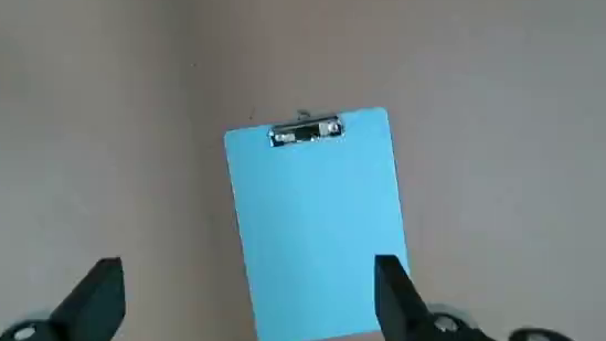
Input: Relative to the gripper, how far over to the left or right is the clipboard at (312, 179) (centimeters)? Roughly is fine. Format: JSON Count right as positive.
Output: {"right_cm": 6}
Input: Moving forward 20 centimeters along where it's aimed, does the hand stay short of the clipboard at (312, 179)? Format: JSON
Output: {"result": true}
